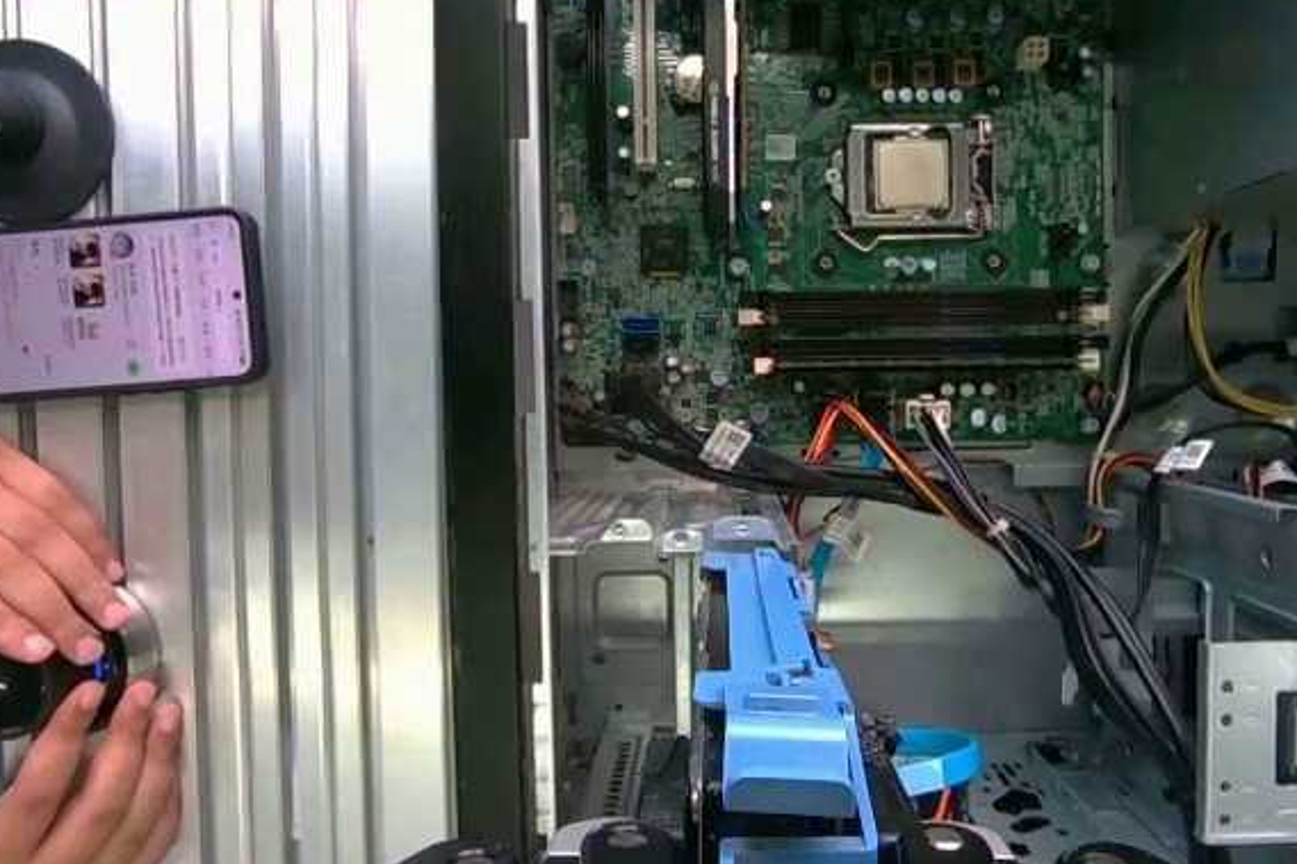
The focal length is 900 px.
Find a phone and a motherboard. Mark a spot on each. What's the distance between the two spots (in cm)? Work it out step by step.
Phone: pixel (128, 304), depth ≈ 40.4 cm
Motherboard: pixel (828, 115), depth ≈ 39.7 cm
Gap across the image ≈ 32.6 cm
Depth gap = 40.4 - 39.7 = 0.7 cm
Distance = √(gap across the image² + depth gap²) = √(32.6² + 0.7²) = 32.6 cm
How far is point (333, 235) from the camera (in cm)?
41.5
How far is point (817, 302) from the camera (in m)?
0.39
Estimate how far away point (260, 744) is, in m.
0.43
